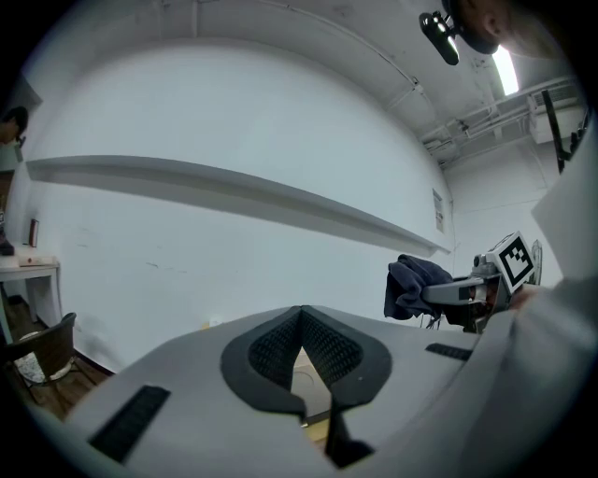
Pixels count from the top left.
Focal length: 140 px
| distance to the surface at (365, 125) minus distance to the surface at (219, 250) | 306mm |
| farther target (the surface at (383, 183), the surface at (200, 216)) | The surface at (383, 183) |
| the surface at (359, 119) distance from the surface at (402, 249) | 1275mm |
| depth order the surface at (187, 226) vs the surface at (402, 249) - farther | The surface at (402, 249) |
| distance camera to the surface at (359, 119) | 944mm |
